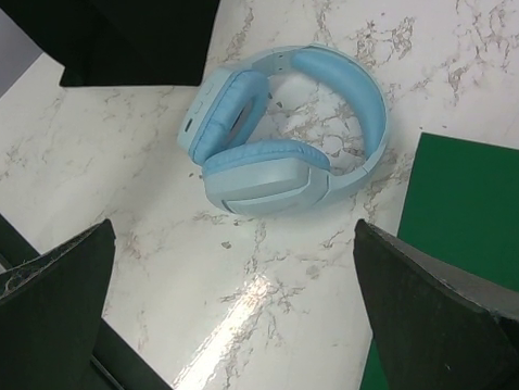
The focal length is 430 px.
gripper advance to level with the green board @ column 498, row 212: 0.109 metres
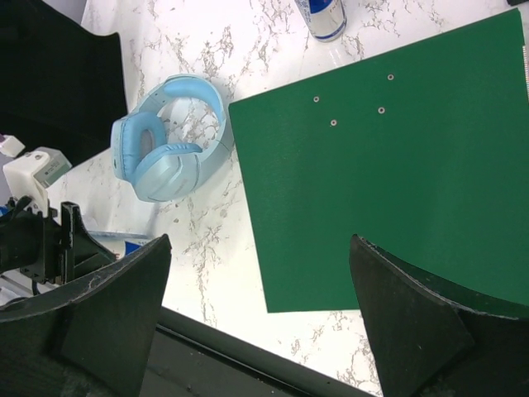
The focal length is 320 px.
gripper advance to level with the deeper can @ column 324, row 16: 0.363 metres
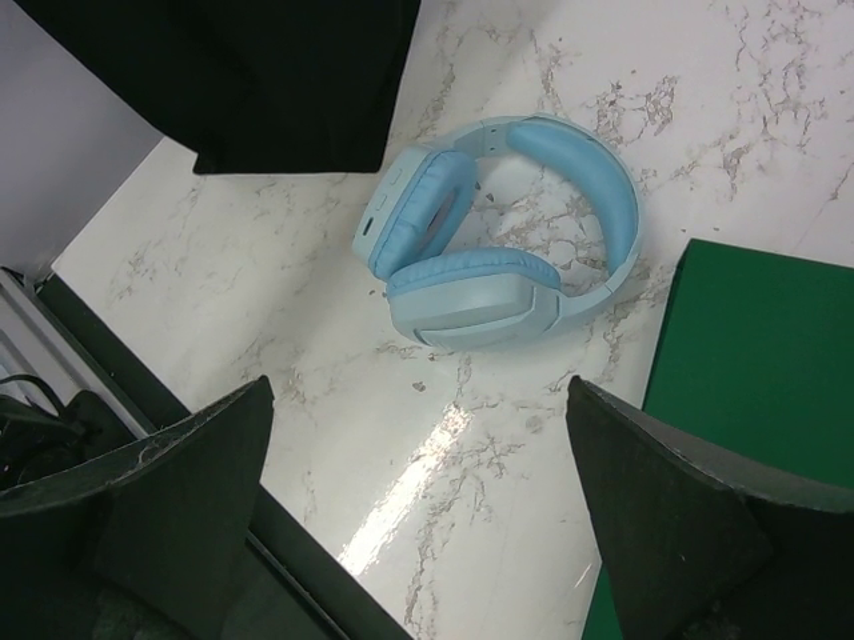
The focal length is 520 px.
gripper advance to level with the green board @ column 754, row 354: 0.098 metres
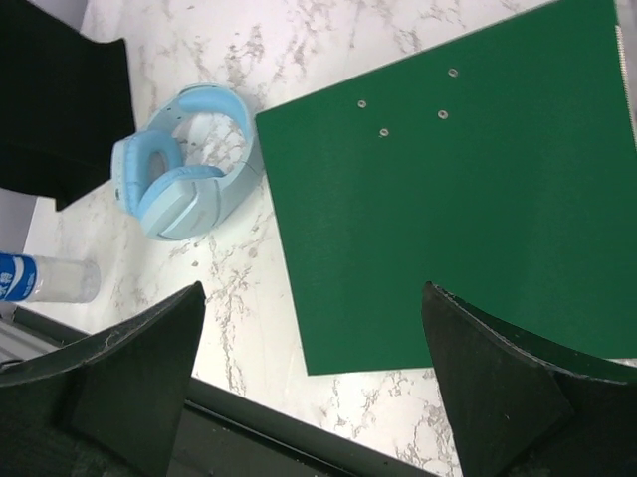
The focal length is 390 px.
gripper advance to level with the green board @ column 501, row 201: 0.153 metres
